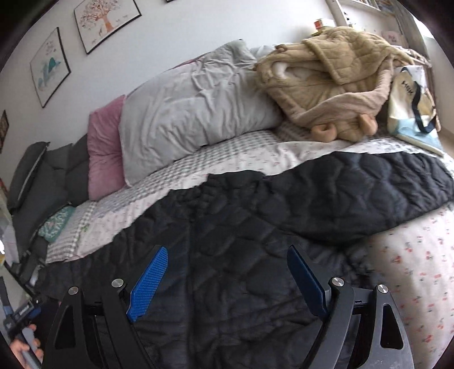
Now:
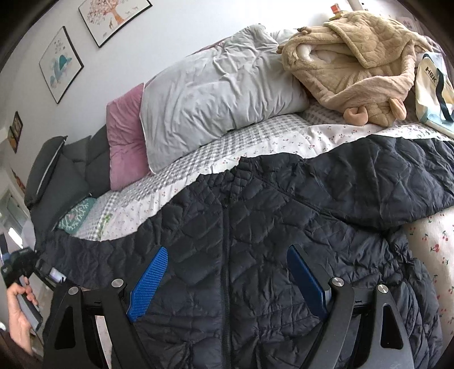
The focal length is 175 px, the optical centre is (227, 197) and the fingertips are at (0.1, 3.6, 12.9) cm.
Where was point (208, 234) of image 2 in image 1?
[176, 246]
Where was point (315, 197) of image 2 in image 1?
[275, 213]
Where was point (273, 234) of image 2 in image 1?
[232, 248]
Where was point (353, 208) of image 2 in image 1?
[309, 223]
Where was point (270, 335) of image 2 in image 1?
[229, 339]
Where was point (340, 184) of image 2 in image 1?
[299, 201]
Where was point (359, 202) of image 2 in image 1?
[316, 217]
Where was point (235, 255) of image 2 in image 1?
[198, 266]
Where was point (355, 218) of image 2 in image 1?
[311, 233]
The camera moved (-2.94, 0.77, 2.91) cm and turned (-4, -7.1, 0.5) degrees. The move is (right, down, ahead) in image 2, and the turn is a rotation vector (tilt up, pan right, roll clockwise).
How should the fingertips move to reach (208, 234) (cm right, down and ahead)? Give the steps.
Match in image 1: (176, 246)
Lens distortion: small
With the camera's turn undone = (176, 246) rotated by (4, 7.1, -0.5) degrees = (200, 232)
Parallax in x = 200 − 208 = -8 px, too small to triangulate
Depth by eye ≈ 37.0 cm
Right of the camera ≈ -4.0 cm
Down from the camera ≈ 8.0 cm
Offset = (right, down, depth) − fingertips = (-4.0, 8.0, 37.0) − (0.1, 3.6, 12.9) = (-4.1, 4.4, 24.1) cm
Between the fingers? no
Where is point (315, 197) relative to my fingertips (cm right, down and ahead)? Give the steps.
Match in image 1: (275, 213)
Lens distortion: too large to triangulate
Depth by eye ≈ 30.7 cm
Right of the camera ≈ 17.0 cm
Down from the camera ≈ 0.1 cm
Offset = (right, down, depth) − fingertips = (17.0, 0.1, 30.7) − (0.1, 3.6, 12.9) = (16.9, -3.5, 17.8) cm
Between the fingers? no
